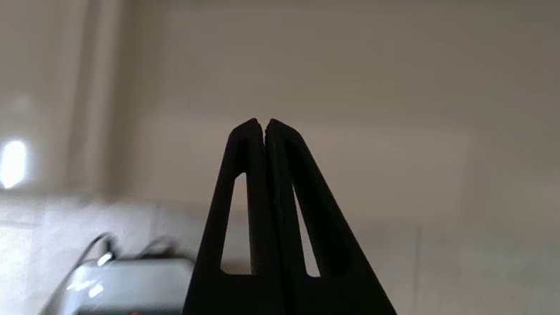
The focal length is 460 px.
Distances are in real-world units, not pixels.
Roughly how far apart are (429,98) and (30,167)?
245 mm

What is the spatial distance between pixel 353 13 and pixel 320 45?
0.087 ft

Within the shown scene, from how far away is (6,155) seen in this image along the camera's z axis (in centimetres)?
28.1

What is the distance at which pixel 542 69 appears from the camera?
0.267m

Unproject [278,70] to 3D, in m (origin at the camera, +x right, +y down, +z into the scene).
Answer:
(-0.002, -0.052, 0.276)

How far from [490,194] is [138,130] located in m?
0.204

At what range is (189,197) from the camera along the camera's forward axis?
27.3 centimetres

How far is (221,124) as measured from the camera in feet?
0.904

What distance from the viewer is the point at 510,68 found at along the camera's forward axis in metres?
0.268

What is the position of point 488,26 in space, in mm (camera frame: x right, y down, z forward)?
(115, -73, 271)

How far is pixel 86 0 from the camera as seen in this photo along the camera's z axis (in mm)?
260

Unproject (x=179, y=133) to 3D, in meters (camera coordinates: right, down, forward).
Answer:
(-0.062, -0.015, 0.276)

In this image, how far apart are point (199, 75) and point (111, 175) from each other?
8.0 cm

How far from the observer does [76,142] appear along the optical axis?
0.824 feet

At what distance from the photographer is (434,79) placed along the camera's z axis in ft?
0.886

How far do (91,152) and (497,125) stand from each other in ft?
0.740

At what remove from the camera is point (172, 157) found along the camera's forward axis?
27.5cm

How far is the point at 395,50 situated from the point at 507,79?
0.061 m
